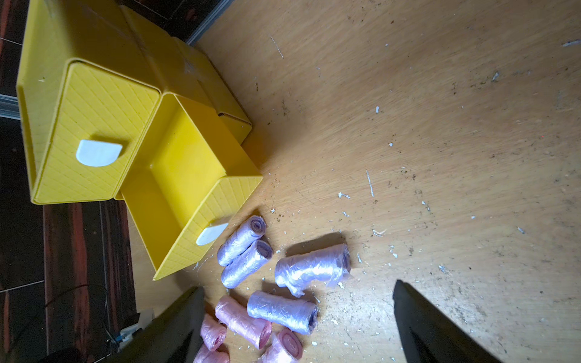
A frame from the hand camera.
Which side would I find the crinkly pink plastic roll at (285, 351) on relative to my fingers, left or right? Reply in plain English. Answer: To line up with the crinkly pink plastic roll at (285, 351), the gripper must shift left.
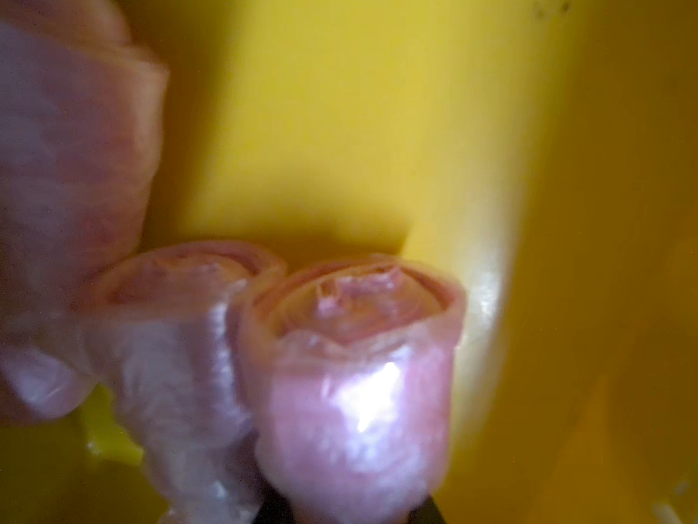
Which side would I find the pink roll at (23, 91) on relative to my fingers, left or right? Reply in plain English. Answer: To line up with the pink roll at (23, 91), the gripper must shift left.
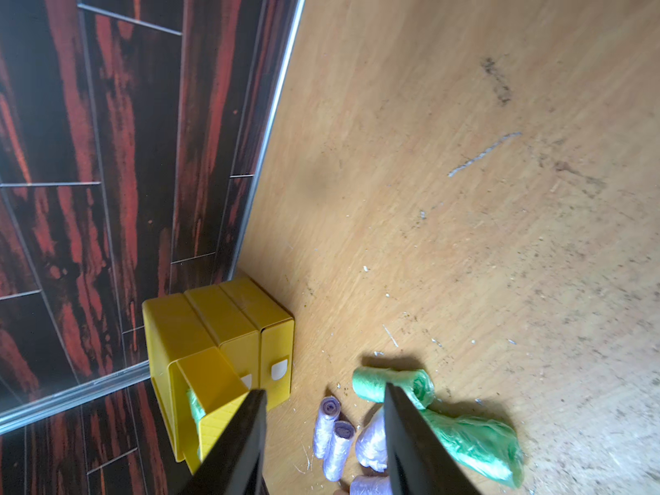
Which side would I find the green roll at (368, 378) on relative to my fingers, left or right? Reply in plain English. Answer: To line up with the green roll at (368, 378), the gripper must shift right.
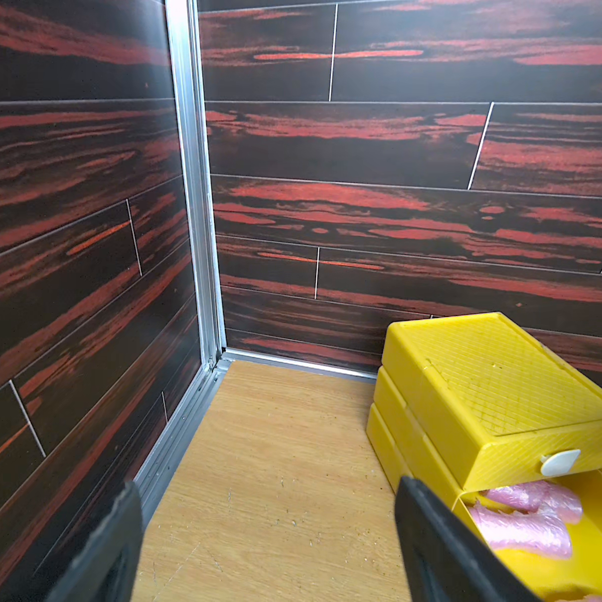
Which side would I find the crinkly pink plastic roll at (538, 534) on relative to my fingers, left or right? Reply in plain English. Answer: To line up with the crinkly pink plastic roll at (538, 534), the gripper must shift right.
